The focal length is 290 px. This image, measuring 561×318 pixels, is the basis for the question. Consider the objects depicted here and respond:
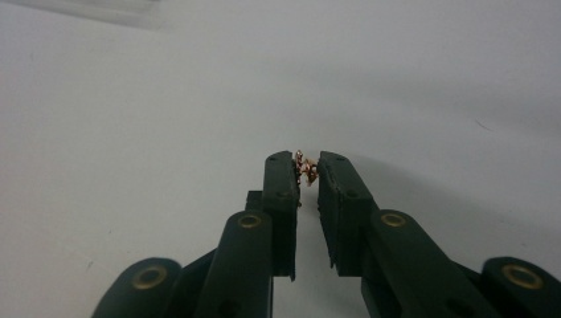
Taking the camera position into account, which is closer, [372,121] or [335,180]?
[335,180]

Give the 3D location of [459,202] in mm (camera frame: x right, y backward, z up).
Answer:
(69, -109, -17)

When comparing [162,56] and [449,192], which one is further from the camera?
[162,56]

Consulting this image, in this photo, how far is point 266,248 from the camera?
0.061 m

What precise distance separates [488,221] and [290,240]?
0.261 ft

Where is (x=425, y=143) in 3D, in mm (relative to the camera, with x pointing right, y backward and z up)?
(61, -119, 6)

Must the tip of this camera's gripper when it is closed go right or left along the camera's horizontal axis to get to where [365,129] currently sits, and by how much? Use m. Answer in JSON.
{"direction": "right", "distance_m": 0.029}

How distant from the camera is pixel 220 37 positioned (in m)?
0.170

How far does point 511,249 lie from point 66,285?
7.79 inches

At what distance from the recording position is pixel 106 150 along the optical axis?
16.7cm

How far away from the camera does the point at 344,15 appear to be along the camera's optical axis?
0.150 m

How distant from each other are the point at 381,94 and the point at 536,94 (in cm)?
5.8

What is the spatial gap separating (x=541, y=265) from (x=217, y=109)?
14.8cm

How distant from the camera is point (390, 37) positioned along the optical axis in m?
0.139

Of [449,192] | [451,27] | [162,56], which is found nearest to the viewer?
[449,192]

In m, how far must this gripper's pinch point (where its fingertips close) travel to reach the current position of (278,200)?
0.038

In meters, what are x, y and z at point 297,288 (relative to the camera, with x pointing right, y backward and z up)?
(0.007, -0.116, -0.052)

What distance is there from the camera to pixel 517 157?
0.357 feet

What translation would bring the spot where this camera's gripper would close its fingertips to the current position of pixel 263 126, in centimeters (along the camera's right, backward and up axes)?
(-1.7, -3.0, 2.2)

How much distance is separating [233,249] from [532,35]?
149 millimetres

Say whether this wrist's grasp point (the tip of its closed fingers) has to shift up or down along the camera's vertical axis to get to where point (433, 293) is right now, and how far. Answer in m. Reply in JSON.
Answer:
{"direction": "down", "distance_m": 0.017}

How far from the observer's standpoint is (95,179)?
162 millimetres

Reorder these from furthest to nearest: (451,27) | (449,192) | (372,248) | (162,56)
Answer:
(162,56) > (451,27) > (449,192) > (372,248)

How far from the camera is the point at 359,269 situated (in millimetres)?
76

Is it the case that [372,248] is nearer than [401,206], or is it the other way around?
[372,248]

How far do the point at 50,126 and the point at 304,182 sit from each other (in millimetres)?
179

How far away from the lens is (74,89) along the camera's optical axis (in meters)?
0.192
